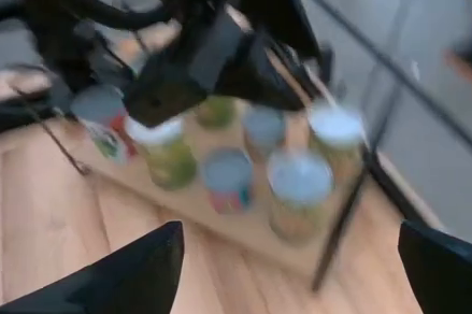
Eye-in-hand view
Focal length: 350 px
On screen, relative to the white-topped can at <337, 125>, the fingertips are lower.
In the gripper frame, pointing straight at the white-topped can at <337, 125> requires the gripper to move down.
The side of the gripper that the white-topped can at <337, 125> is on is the right.
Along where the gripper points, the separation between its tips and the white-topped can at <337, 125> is 30.8 cm.
